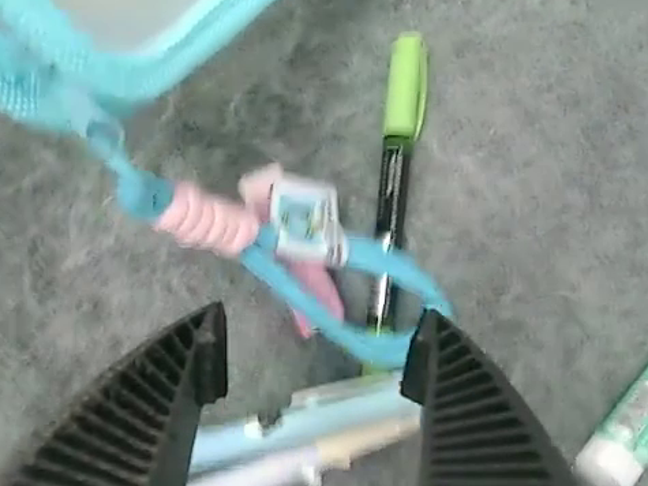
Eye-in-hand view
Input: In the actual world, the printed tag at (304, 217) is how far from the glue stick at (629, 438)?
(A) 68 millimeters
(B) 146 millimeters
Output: (B) 146 millimeters
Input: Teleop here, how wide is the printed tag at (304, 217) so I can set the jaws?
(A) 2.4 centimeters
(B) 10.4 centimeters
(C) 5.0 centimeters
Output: (A) 2.4 centimeters
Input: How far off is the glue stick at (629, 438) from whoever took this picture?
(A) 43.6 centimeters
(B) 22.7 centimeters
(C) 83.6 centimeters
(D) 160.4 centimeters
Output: (B) 22.7 centimeters
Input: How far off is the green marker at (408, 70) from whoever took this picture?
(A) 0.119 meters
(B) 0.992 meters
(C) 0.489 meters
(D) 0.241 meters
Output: (D) 0.241 meters
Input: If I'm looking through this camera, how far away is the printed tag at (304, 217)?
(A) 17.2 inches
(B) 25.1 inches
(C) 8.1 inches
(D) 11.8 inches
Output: (C) 8.1 inches
